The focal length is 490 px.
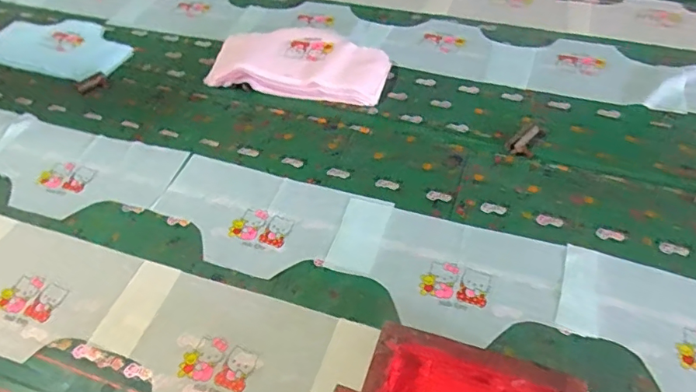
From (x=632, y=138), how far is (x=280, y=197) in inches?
21.84

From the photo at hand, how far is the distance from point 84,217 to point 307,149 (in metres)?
0.347

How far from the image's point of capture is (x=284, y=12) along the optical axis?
44.05 inches

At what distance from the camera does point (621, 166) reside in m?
0.738

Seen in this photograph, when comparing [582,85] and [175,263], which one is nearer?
[175,263]

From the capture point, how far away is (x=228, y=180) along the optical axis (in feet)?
2.472

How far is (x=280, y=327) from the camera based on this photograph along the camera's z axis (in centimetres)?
59.2

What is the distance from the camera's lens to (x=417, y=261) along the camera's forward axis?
0.642 m

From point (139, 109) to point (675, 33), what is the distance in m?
1.057

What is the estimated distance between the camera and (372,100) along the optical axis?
33.79 inches

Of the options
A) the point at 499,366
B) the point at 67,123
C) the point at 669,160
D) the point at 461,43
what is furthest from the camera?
the point at 461,43

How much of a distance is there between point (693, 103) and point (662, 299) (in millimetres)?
416

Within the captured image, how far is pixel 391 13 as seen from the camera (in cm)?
106.7

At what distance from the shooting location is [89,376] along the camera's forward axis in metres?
0.559

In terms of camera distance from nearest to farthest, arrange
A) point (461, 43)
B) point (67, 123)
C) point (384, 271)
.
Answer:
1. point (384, 271)
2. point (67, 123)
3. point (461, 43)

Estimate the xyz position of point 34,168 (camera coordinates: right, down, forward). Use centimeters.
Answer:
(-51.0, -4.5, 79.9)

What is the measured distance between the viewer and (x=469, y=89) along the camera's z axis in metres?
0.875

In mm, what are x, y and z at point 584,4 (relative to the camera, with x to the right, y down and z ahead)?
(506, -410, 1051)

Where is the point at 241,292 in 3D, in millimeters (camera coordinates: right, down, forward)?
(-135, 122, 621)

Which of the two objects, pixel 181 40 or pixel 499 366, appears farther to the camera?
pixel 181 40

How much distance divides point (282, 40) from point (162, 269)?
0.511 metres

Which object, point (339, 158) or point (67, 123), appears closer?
point (339, 158)

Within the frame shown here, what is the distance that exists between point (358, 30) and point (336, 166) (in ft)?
1.206
